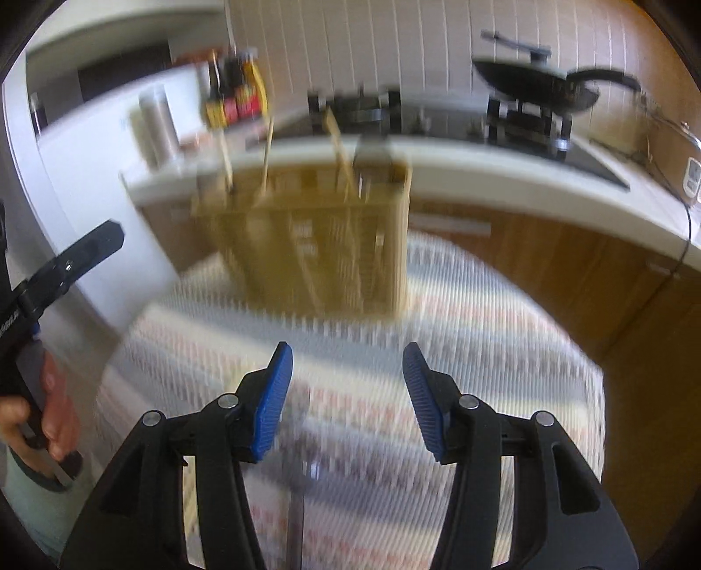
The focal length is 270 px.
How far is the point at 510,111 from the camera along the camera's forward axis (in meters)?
0.43

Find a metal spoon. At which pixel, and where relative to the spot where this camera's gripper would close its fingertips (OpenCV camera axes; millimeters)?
[302, 474], offset (-39, 119, 51)

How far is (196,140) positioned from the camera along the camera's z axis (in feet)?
1.68

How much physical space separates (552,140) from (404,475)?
60.9cm

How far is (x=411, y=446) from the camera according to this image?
0.19 metres

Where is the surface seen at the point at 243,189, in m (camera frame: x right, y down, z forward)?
(-0.112, -0.102, 0.258)

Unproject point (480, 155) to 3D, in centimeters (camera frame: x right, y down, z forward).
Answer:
(18.0, -17.8, 30.7)

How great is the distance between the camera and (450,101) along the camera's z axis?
64.3 centimetres

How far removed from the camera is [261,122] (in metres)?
0.64

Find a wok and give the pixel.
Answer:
(535, 88)

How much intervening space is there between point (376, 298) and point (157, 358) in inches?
11.25

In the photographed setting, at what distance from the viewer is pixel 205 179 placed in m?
0.40

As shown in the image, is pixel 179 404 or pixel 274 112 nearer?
pixel 179 404

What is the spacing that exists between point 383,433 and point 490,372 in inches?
4.42

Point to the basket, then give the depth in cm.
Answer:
(316, 246), 20.7 cm

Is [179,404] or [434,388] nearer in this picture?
[434,388]

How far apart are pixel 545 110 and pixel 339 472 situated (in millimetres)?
664

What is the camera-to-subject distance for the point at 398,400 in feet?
0.71

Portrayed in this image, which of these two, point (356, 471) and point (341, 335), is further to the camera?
point (341, 335)

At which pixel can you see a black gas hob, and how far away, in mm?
(438,127), 407 mm

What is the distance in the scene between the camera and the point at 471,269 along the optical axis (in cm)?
30.1
